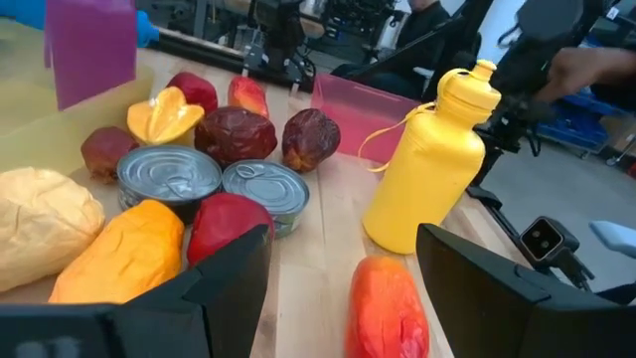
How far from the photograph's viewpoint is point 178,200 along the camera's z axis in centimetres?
25.9

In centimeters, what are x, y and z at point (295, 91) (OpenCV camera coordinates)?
(-5.1, -18.8, 67.2)

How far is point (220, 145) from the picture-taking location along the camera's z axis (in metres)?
0.329

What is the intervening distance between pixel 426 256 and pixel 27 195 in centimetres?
21.4

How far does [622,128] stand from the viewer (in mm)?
4490

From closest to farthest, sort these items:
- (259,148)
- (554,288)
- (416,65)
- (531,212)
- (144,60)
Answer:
(554,288)
(259,148)
(144,60)
(416,65)
(531,212)

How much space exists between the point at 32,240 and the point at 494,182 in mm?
3275

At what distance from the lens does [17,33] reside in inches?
14.89

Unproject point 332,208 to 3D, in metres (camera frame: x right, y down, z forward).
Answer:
(0.014, 0.030, 0.372)

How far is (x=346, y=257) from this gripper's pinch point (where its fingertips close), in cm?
20.9

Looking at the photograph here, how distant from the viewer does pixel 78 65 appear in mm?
311

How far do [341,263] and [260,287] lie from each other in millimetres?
218

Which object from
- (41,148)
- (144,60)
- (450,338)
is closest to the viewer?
(450,338)

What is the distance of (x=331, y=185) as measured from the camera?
0.411 meters

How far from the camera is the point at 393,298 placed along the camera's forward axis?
0.215 metres

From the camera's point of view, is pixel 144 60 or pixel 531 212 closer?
pixel 144 60

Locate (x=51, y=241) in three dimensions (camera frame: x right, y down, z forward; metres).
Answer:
(-0.155, 0.034, 0.183)

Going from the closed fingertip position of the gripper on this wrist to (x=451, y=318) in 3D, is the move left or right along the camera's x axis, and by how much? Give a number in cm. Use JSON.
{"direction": "right", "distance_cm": 2.5}

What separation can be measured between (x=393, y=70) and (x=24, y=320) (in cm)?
76.7

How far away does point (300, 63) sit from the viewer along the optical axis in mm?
714

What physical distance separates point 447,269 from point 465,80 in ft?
0.724

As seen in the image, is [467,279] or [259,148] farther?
[259,148]

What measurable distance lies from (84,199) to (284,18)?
54.7 centimetres

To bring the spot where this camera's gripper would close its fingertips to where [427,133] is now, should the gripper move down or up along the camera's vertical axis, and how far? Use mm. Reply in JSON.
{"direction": "up", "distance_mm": 61}

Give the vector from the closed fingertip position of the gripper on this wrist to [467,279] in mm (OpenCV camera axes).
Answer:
(25, 5, -32)

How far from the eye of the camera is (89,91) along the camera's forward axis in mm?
326

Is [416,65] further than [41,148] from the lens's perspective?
Yes
